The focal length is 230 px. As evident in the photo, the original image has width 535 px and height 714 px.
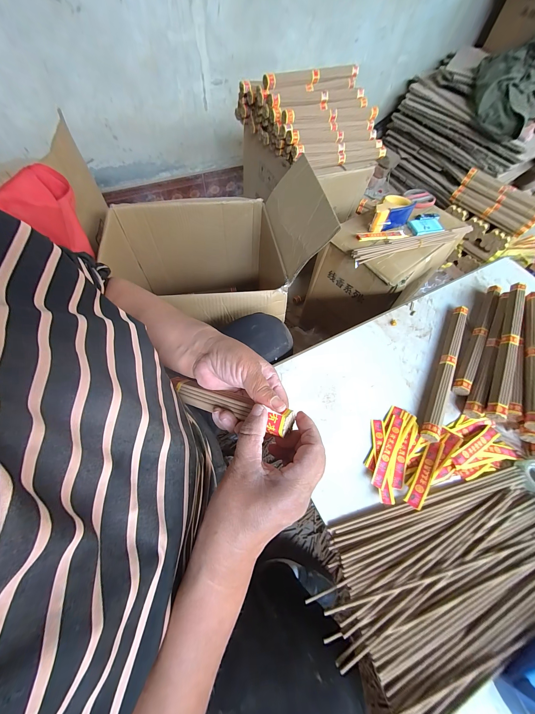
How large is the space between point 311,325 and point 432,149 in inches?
51.80

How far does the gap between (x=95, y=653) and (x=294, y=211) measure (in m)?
0.686

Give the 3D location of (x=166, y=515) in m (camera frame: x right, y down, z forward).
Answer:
(-0.076, 0.120, 0.177)

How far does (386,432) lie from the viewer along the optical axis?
1.275 ft

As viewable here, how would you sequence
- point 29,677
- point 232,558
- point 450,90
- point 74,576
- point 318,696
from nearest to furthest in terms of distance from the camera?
1. point 29,677
2. point 74,576
3. point 232,558
4. point 318,696
5. point 450,90

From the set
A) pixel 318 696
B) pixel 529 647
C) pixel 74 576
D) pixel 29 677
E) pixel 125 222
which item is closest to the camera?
pixel 29 677

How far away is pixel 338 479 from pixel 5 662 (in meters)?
0.347

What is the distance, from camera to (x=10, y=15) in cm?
65.4

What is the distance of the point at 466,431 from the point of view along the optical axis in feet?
1.314

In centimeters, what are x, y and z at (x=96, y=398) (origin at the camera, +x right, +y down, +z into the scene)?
(-11.7, 2.9, 16.0)

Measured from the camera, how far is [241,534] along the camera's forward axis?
0.161m

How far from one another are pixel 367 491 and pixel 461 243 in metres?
1.242

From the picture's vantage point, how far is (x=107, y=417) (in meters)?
0.166

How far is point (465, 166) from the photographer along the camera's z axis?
4.077 feet

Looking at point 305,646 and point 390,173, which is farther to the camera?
point 390,173

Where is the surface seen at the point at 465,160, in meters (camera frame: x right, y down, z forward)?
(1.039, -1.030, 1.230)

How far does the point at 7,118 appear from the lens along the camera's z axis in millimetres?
773

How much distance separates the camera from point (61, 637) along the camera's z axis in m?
0.110

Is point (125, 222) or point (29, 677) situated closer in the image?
point (29, 677)

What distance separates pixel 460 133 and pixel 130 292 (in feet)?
5.858

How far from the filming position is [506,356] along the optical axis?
0.428m

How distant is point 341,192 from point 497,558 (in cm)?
99.8

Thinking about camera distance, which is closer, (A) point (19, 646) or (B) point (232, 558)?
(A) point (19, 646)
